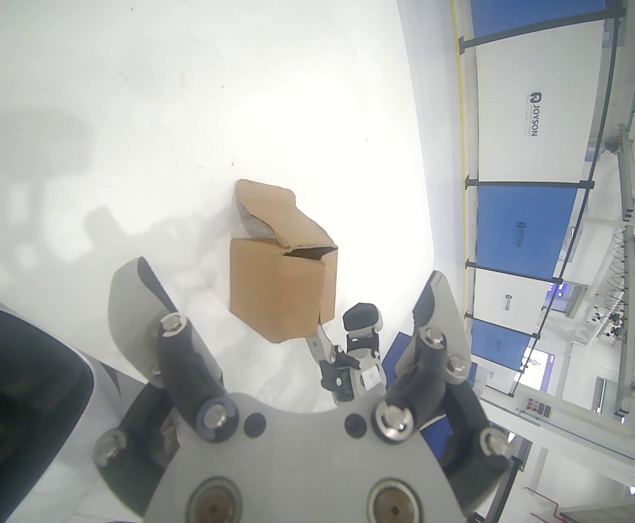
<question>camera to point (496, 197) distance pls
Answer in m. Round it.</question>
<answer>2.7m</answer>
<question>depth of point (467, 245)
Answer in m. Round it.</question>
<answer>3.5m</answer>
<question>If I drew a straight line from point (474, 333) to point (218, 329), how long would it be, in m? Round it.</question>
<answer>5.7m</answer>
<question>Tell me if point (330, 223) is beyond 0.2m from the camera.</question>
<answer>yes</answer>
